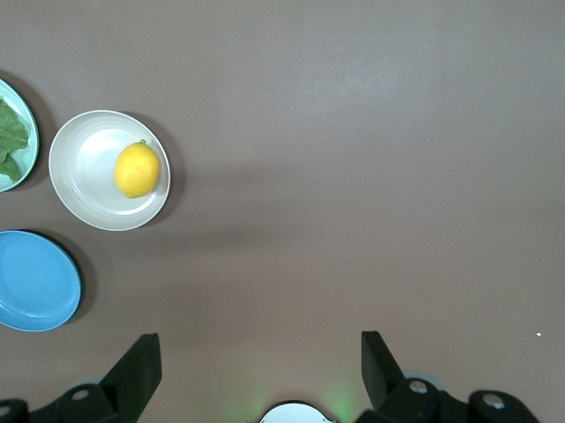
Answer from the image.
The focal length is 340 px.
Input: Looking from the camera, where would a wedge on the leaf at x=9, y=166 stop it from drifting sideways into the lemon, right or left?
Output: right
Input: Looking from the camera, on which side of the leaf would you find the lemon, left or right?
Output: right
